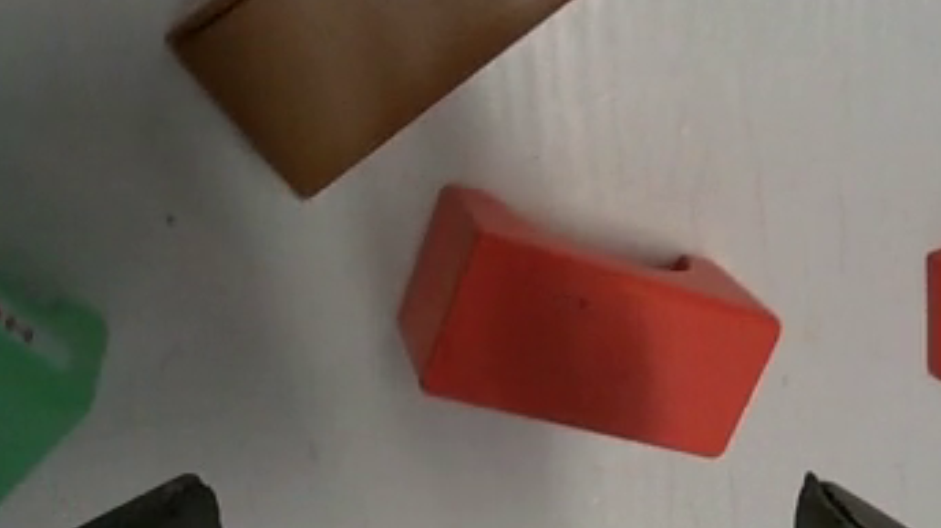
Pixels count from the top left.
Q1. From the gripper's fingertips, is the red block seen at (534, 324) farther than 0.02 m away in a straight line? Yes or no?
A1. yes

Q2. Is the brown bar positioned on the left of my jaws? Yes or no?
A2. yes

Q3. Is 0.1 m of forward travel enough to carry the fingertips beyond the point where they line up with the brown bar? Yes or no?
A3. yes

